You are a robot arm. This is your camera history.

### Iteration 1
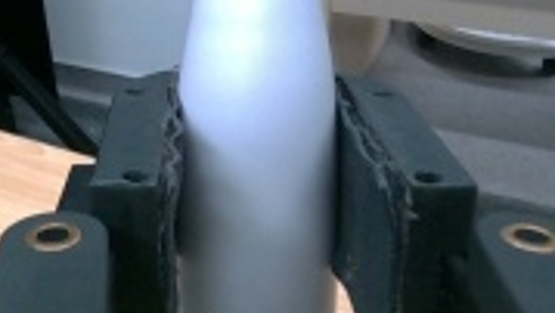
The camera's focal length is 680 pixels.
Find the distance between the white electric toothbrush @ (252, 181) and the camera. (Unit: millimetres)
92

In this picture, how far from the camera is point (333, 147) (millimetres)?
98

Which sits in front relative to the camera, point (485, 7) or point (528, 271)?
point (528, 271)

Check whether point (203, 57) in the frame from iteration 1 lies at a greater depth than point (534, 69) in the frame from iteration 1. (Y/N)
N


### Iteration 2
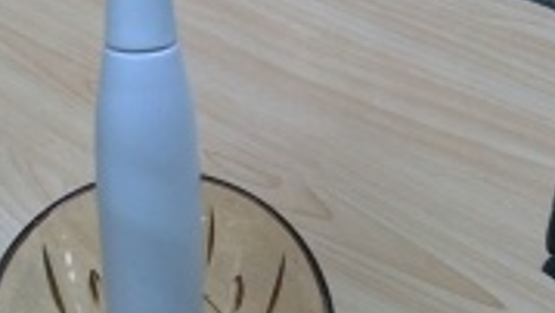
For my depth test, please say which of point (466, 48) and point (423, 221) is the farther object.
point (466, 48)

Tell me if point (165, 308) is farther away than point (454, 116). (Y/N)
N

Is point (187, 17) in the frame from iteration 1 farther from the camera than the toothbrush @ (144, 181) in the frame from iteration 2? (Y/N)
Y

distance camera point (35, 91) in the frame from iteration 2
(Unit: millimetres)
310

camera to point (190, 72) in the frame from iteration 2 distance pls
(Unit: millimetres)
328

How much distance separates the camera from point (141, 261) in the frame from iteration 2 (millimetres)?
155

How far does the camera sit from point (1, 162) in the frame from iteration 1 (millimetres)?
531

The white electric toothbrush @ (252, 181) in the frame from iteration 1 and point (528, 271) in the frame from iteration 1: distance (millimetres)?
37

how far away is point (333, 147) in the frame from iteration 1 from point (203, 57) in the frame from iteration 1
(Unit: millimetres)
23

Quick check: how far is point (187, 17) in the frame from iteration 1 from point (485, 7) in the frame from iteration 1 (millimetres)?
645

